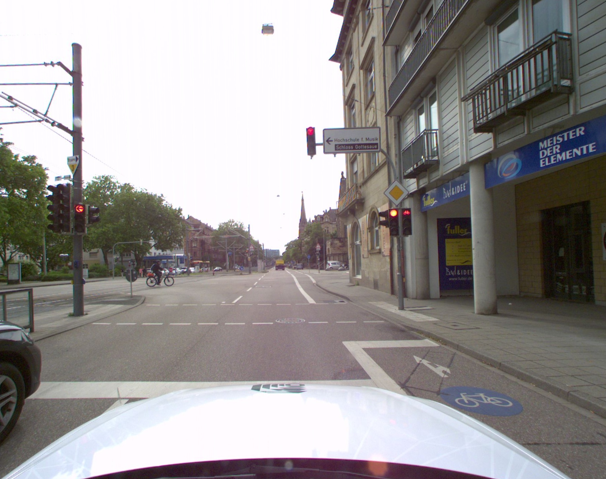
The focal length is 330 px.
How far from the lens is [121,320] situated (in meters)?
8.09

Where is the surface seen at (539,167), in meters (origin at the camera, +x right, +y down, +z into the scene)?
(4.77, -1.43, 7.27)

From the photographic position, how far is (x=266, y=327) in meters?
7.47

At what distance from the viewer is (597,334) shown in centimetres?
617

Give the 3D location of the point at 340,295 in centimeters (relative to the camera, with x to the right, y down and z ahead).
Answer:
(164, 258, 1507)

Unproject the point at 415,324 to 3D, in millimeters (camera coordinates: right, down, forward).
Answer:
(2535, 1928, 7656)

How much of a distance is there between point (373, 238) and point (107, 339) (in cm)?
1340

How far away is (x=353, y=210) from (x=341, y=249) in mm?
52999

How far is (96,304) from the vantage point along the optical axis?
1148cm

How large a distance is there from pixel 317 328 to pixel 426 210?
7440mm

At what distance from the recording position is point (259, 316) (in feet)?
29.7

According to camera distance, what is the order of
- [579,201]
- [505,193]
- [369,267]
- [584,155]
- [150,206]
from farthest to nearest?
[150,206]
[369,267]
[505,193]
[579,201]
[584,155]

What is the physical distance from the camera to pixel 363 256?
18.4 m

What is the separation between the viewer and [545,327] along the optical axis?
6795 mm

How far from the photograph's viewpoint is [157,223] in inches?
2824

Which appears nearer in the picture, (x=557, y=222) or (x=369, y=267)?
(x=557, y=222)

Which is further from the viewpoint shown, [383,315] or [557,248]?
[557,248]

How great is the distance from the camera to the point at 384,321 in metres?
8.20

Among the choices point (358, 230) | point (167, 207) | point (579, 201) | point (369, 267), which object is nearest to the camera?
point (579, 201)

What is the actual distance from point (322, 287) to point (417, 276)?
9.05 meters

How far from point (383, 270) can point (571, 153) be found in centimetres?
912

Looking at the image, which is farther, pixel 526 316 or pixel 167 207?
pixel 167 207

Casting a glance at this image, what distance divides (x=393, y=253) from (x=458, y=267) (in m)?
2.37
